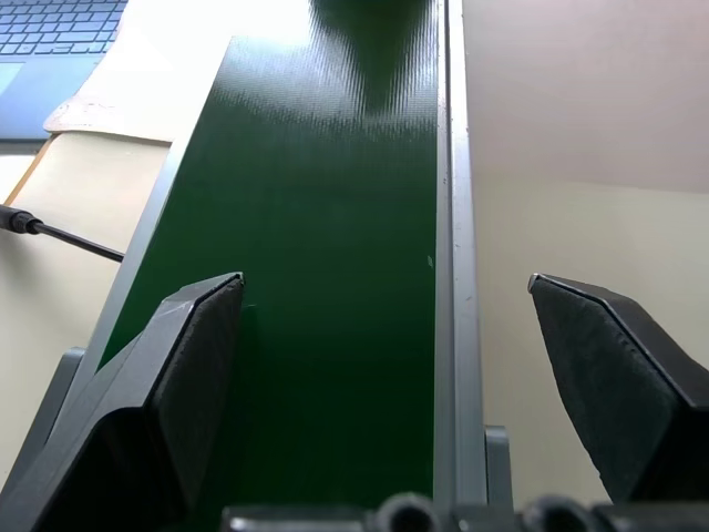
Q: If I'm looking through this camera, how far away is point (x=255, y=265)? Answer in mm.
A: 114
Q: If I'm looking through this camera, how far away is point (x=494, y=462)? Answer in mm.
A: 90
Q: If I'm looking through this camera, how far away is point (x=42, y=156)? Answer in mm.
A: 222
